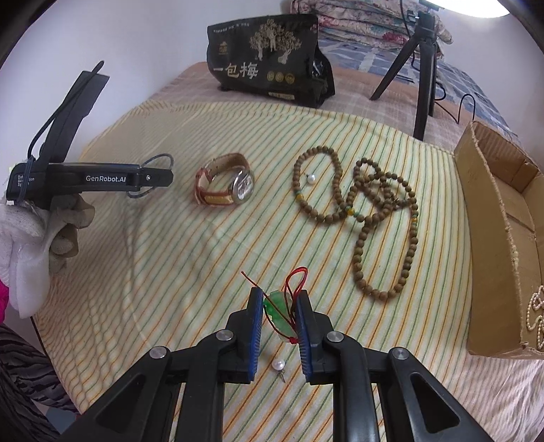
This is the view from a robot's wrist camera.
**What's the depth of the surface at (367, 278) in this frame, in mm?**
145 millimeters

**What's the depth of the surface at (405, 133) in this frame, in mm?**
236 millimeters

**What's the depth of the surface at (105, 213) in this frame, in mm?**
223 millimeters

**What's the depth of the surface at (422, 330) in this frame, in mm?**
115 millimeters

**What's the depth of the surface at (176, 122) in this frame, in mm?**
311 millimeters

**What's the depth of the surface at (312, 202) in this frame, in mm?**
187 millimeters

